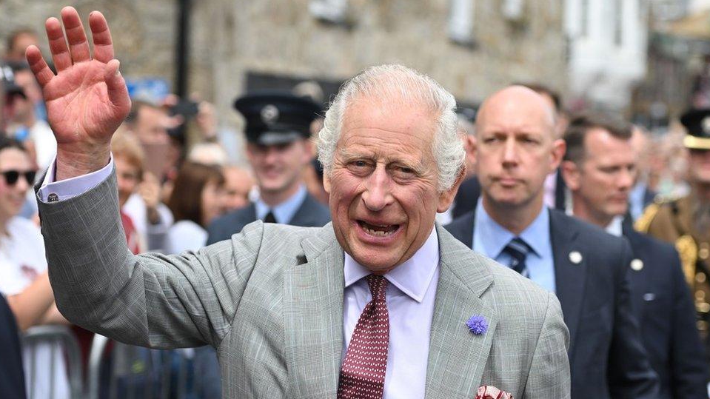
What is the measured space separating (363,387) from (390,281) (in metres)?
0.34

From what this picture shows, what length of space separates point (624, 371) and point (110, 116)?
102 inches

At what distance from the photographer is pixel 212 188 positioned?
8587 millimetres

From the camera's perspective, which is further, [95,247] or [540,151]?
[540,151]

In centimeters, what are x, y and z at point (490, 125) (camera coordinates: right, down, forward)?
(60, -33, 506)

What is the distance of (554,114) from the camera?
5359 mm

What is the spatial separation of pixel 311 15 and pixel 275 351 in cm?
1451

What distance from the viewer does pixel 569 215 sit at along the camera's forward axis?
16.5 ft

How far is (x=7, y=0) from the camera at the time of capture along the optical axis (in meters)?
11.9

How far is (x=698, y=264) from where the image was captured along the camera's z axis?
721cm

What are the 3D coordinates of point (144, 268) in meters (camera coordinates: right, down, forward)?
(-0.58, 0.19, 3.13)

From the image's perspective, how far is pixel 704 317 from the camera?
23.2ft

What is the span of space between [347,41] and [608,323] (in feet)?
47.3

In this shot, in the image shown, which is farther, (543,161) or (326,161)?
(543,161)

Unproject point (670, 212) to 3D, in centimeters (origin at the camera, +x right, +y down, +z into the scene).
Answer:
(210, 9, 756)

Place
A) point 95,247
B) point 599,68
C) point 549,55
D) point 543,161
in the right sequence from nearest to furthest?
point 95,247, point 543,161, point 549,55, point 599,68

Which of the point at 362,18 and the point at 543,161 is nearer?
the point at 543,161

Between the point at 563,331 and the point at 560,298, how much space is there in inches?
47.9

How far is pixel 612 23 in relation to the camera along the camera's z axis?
1593 inches

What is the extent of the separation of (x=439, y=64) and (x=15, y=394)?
19.7 meters

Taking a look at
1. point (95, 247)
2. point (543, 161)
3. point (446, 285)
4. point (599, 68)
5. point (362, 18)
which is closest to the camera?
point (95, 247)

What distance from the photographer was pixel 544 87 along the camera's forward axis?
7523 millimetres

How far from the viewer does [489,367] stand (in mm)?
3294
